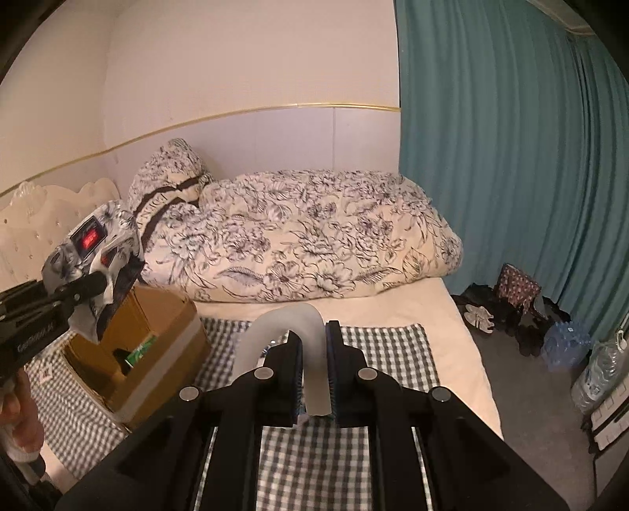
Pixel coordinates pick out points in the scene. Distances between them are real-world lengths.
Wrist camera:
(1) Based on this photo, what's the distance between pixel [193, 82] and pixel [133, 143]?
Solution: 0.626 m
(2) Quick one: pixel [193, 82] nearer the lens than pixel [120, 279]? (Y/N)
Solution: N
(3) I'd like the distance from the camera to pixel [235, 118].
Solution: 1.087 m
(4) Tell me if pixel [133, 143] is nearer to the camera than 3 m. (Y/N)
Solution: Y
